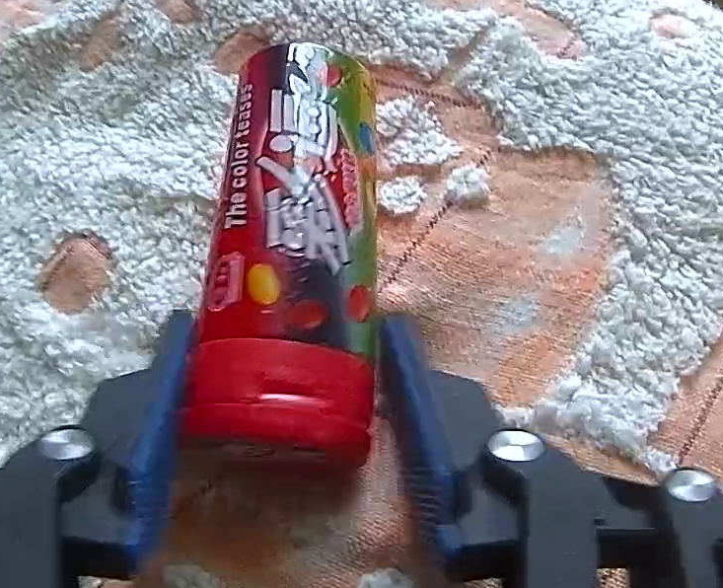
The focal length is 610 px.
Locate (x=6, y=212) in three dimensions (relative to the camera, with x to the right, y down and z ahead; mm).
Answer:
(-107, -21, 159)

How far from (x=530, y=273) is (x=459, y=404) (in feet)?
0.132

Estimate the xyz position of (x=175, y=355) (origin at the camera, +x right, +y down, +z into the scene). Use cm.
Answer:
(-3.2, 1.2, 10.4)

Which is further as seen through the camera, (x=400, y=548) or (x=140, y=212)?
(x=140, y=212)

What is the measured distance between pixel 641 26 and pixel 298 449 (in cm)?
13.9

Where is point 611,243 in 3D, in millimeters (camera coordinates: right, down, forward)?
(54, -9, 124)

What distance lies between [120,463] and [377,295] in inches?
2.65

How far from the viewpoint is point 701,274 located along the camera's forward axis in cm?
11.7

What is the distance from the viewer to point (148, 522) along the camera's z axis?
2.95 inches

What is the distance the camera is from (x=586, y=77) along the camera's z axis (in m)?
0.140

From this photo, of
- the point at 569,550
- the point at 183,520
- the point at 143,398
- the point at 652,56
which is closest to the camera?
the point at 569,550

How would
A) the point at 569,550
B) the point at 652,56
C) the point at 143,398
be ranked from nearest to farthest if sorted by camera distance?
the point at 569,550
the point at 143,398
the point at 652,56

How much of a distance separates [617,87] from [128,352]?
13.5cm

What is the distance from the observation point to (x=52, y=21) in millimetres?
184

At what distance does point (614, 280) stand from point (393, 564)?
0.232ft

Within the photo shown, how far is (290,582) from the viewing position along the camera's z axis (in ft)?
0.341

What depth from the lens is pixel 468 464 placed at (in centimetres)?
8.5

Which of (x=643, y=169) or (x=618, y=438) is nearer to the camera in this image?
(x=618, y=438)

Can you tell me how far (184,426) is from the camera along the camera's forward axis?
0.327 feet

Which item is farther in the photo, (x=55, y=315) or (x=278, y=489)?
(x=55, y=315)

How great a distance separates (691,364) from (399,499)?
0.063 m

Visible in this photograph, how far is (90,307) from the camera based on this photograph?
141 mm

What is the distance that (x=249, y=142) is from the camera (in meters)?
0.120
